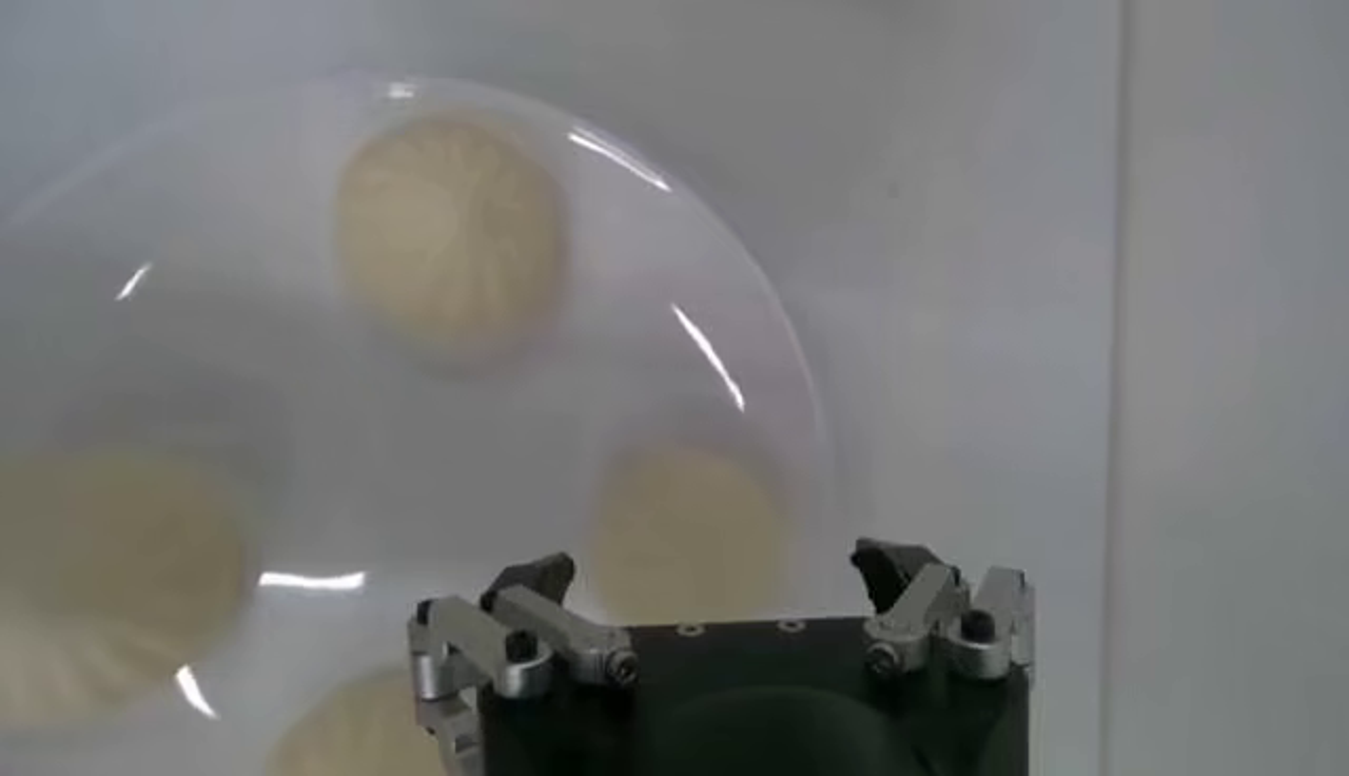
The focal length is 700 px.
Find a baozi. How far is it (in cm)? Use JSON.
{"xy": [686, 534], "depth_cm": 29.6}
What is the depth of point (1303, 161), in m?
0.468
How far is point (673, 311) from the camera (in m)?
0.296
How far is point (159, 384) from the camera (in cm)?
23.3
